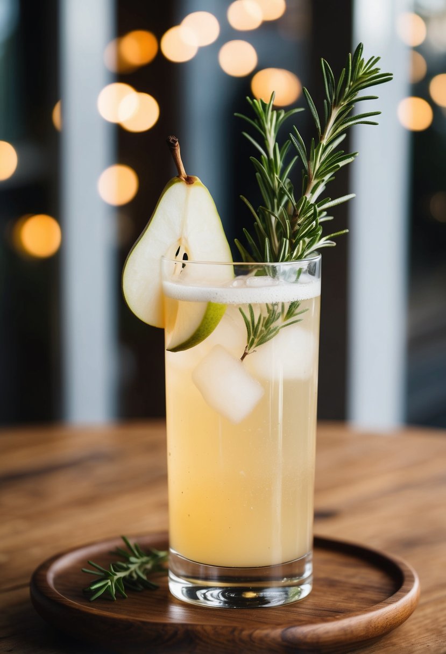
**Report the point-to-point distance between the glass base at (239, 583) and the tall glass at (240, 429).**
approximately 6.7 cm

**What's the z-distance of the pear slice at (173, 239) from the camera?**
approximately 53.1 cm

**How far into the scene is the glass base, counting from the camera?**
approximately 51.8 cm

